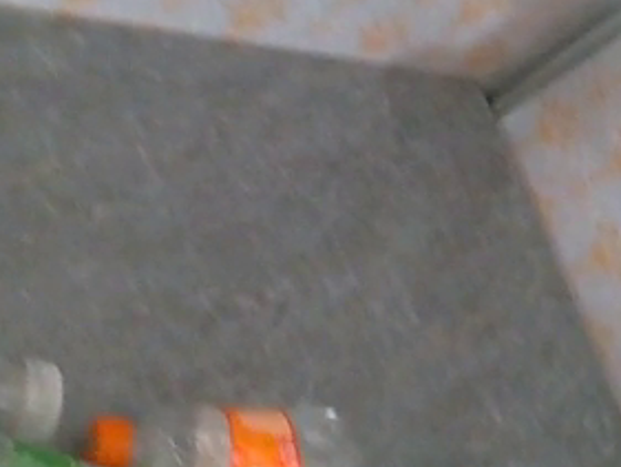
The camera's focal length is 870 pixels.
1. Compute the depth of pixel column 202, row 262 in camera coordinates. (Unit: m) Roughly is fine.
roughly 0.58 m
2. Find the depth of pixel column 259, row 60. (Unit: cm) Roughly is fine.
roughly 71 cm
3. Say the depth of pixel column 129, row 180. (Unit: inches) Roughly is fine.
roughly 23 in
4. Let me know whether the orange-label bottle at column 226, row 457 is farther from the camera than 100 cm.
no
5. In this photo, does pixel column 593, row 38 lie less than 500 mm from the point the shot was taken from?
no
